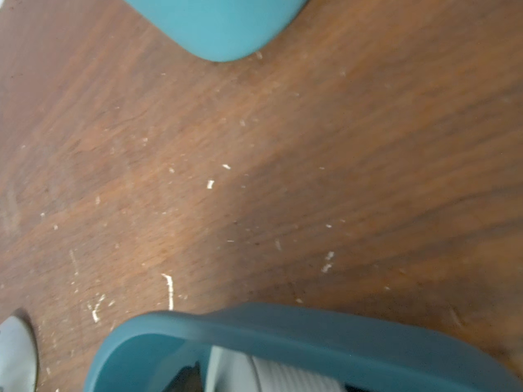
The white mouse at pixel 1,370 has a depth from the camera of 23.9cm.
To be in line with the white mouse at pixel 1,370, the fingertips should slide 23.1cm to the left.
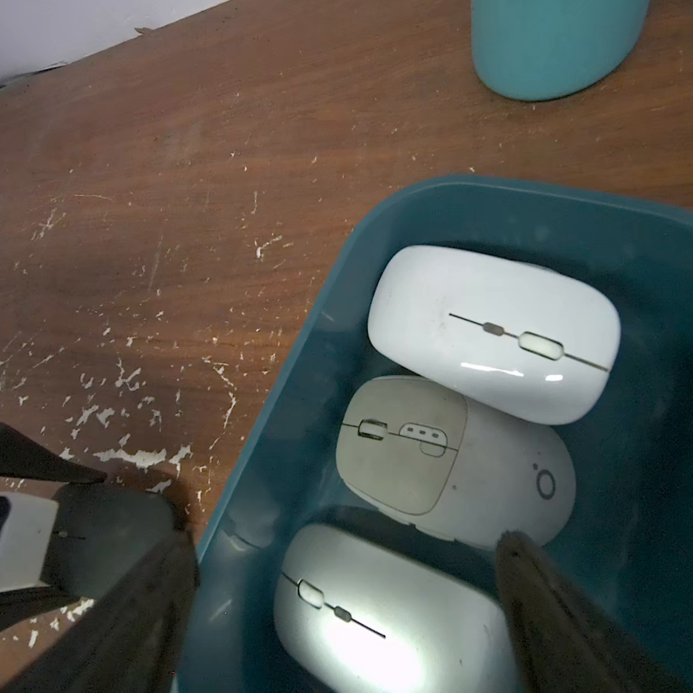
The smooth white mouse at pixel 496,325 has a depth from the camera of 15.9cm.
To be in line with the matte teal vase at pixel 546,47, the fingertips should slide 11.4cm to the right.
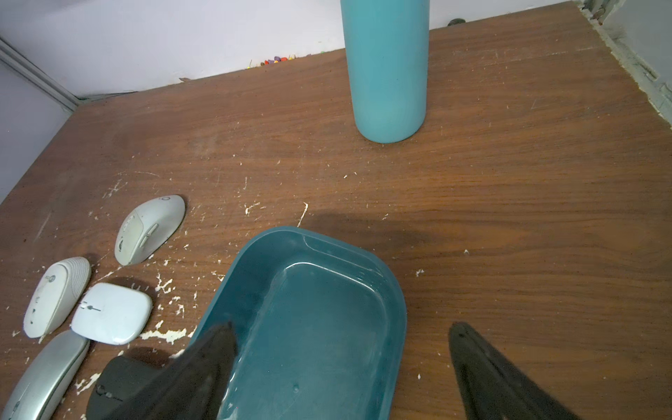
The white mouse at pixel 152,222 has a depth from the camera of 31.8cm.
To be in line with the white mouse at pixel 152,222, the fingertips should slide 25.2cm to the left.
